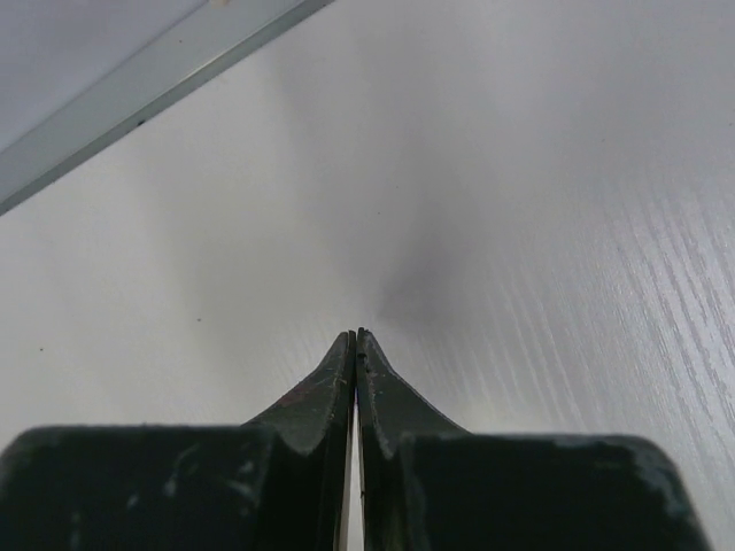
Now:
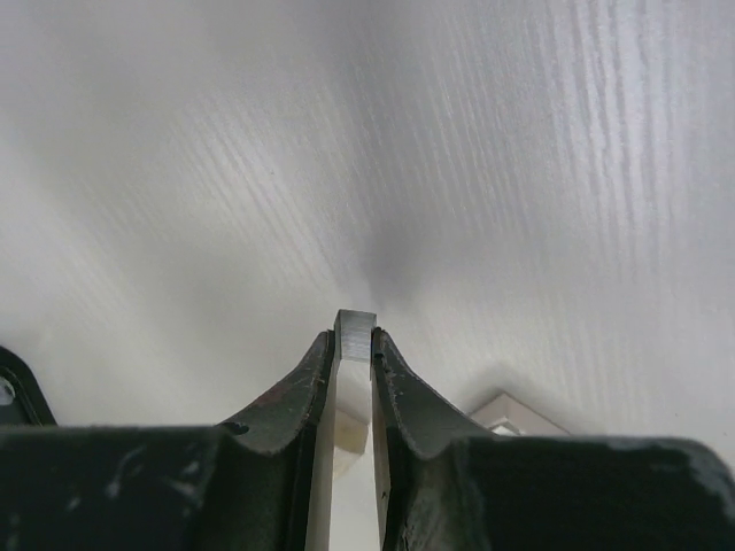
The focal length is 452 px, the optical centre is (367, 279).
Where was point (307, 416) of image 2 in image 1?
on the gripper
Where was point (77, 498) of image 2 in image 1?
on the gripper
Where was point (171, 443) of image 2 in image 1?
on the gripper
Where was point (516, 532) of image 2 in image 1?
on the gripper
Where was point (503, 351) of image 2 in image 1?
out of view
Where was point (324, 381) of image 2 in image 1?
on the gripper
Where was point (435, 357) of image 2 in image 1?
out of view
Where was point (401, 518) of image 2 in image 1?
on the gripper
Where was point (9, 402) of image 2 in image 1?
out of view
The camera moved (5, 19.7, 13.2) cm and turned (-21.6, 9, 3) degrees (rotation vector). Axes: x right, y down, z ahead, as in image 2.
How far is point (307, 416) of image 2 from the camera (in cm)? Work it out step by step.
Same point in image 1: it moves with the camera, so can't triangulate
Estimated depth ≈ 7.9 cm
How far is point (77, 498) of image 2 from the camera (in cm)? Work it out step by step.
Same point in image 1: it moves with the camera, so can't triangulate
Estimated depth ≈ 3.0 cm
